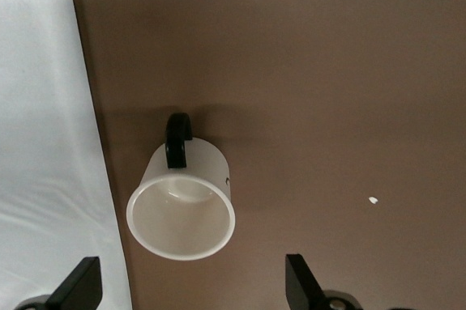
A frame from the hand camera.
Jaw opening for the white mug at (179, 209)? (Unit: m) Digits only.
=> 0.091
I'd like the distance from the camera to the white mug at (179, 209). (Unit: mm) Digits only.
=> 369
